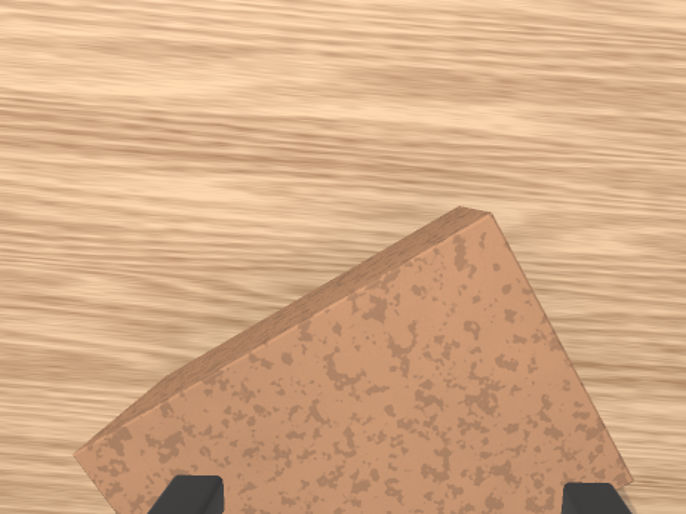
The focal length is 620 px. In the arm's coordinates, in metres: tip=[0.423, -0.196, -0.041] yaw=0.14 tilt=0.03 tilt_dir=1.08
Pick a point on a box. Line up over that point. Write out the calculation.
Box: at (363, 440)
Going straight down, the gripper lands at: (391, 410)
Gap right in the image ≈ -0.009 m
Gap up in the image ≈ -0.011 m
Image right, in the arm's axes = (cos(yaw), sin(yaw)) = (cos(0.14), sin(0.14)) = (0.990, 0.140)
Image up, in the arm's axes = (-sin(yaw), cos(yaw)) = (-0.140, 0.990)
Move = gap right · image right + gap up · image up = -0.009 · (0.990, 0.140) + (-0.011) · (-0.140, 0.990) = (-0.007, -0.012) m
Goal = tip + move = (0.423, -0.196) + (-0.007, -0.012) = (0.416, -0.208) m
Distance to move = √((-0.007)² + (-0.012)²) = 0.014 m
Lined up before the move (within 0.02 m)? 0.014 < 0.02, so yes
